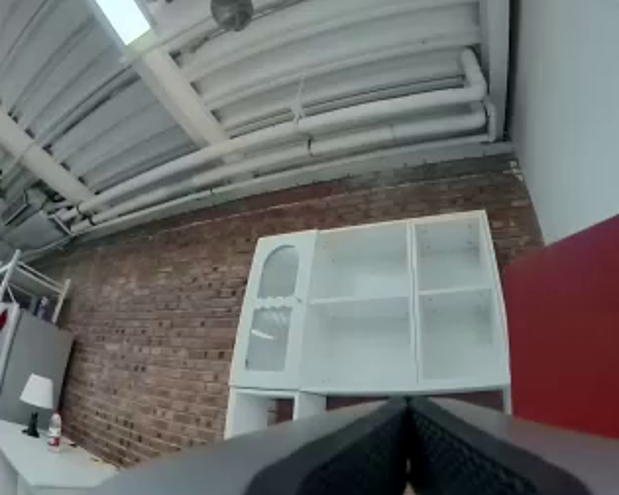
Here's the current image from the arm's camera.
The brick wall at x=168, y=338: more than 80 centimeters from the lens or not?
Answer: yep
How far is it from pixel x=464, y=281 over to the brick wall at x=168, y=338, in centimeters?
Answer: 170.5
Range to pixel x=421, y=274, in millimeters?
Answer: 1204
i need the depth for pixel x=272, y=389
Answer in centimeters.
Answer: 99.7
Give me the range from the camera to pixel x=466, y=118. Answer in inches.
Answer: 49.8
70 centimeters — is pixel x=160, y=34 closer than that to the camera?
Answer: nope
